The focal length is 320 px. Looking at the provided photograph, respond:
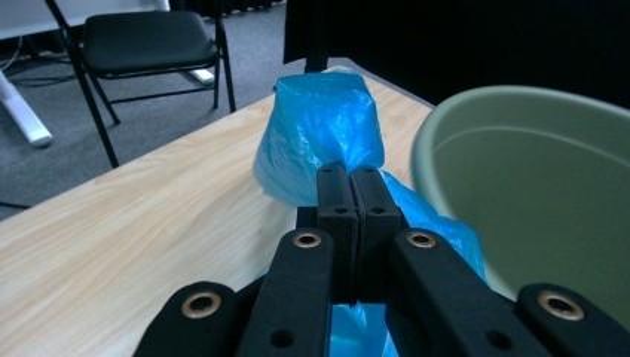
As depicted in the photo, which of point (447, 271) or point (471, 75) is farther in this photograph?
point (471, 75)

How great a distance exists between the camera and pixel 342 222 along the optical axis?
0.263 ft

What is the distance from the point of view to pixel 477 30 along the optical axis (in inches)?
45.29

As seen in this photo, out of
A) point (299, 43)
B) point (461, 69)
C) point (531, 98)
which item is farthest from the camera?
point (299, 43)

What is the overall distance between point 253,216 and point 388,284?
0.302 meters

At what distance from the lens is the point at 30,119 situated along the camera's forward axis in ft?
4.172

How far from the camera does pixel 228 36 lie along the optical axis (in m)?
2.072

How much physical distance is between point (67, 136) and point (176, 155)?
1.197m

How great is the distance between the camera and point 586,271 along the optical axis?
230mm

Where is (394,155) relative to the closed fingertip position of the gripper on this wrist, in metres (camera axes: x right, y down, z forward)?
(0.107, -0.042, 0.359)

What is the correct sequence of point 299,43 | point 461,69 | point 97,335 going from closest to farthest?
point 97,335
point 461,69
point 299,43

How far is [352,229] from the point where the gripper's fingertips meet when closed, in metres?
0.033

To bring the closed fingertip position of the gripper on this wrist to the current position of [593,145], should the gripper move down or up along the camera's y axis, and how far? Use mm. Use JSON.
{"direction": "up", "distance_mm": 32}

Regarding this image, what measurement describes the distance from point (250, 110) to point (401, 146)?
9.55 inches

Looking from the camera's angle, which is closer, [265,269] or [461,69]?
[265,269]

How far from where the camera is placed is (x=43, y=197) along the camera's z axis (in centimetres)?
107.4

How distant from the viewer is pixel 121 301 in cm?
28.7

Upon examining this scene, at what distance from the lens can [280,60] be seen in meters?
1.916

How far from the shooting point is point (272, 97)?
542mm

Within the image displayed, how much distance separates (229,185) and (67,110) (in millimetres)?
1432

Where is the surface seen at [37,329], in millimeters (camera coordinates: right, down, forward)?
(-229, 125, 265)

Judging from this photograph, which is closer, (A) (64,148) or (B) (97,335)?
(B) (97,335)

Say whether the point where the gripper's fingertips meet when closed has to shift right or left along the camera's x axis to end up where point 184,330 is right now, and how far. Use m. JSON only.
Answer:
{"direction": "left", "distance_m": 0.030}

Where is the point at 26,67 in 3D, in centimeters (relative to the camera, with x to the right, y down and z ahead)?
(-143.0, -55.0, 158.6)

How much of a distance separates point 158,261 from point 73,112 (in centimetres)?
145.5

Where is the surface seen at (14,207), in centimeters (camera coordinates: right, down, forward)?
(-96.8, 9.2, 103.1)

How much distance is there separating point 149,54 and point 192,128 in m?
0.473
